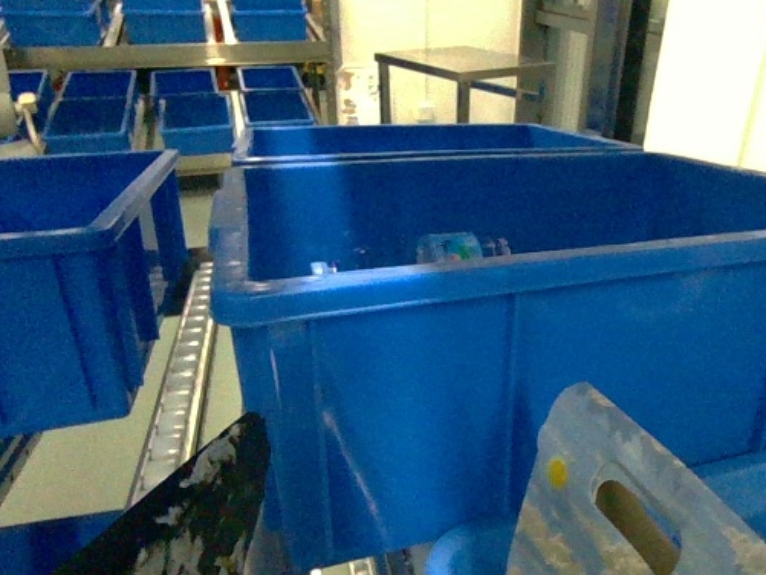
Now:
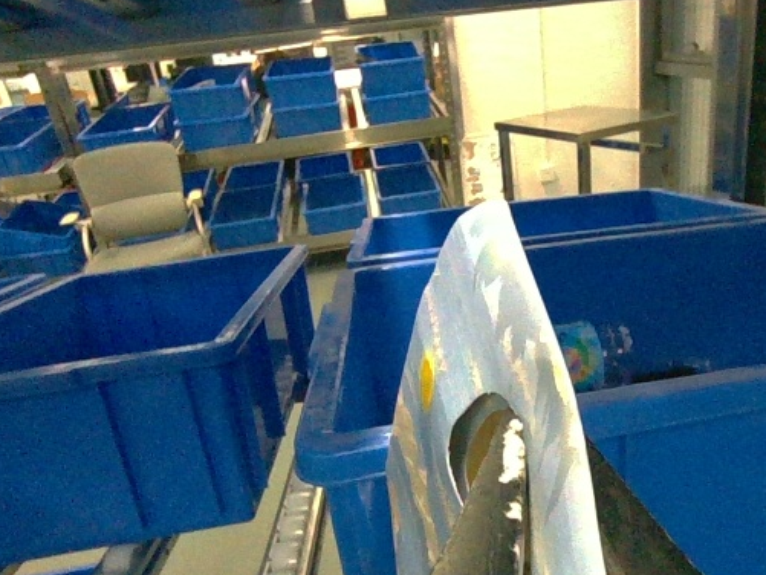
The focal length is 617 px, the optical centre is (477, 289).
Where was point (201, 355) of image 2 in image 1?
[74, 240]
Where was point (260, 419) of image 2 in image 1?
[135, 317]
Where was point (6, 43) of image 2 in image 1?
out of view
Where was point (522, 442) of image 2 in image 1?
moved
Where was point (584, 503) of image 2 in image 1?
on the gripper
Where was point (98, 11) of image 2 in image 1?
out of view
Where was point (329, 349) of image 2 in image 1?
[227, 226]
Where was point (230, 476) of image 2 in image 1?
[103, 369]
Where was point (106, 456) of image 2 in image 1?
out of view
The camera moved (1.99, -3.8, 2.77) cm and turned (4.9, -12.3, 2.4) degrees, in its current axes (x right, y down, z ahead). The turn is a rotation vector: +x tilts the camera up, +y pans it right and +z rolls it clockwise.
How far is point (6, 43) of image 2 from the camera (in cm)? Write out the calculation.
Same point in image 1: out of view, so can't triangulate
Depth ≈ 70.8 cm
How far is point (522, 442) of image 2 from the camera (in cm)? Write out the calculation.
Same point in image 1: it moved, so can't triangulate
Depth ≈ 8.3 cm
